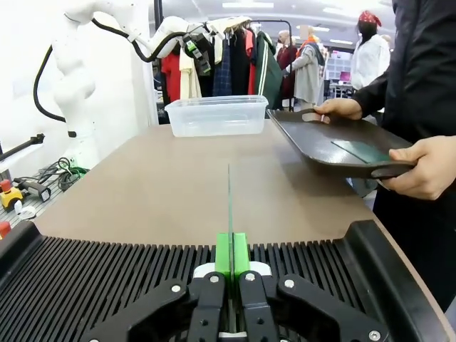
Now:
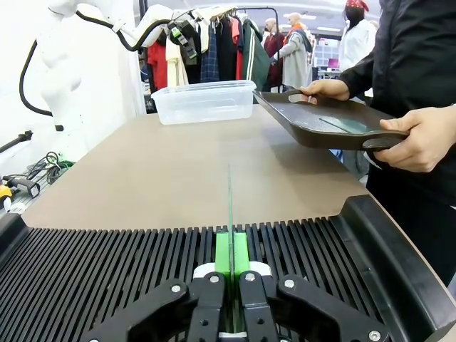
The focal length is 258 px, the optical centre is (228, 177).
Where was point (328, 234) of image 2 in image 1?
[331, 256]
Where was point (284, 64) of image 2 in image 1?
[296, 77]
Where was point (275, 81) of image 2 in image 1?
[286, 94]
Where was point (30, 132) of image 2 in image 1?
[42, 135]
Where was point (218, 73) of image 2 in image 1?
[230, 85]
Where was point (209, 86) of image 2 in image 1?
[222, 100]
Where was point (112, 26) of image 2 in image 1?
[127, 36]
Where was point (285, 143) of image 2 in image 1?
[295, 162]
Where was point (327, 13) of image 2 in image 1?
[340, 25]
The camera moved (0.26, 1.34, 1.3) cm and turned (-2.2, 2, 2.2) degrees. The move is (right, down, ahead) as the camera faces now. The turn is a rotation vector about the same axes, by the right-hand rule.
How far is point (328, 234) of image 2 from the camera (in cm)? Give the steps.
Same point in image 1: (331, 256)
Lens distortion: too large to triangulate
Depth ≈ 25.5 cm
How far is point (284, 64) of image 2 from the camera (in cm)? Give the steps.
Same point in image 1: (296, 77)
Lens distortion: too large to triangulate
Depth ≈ 292.0 cm
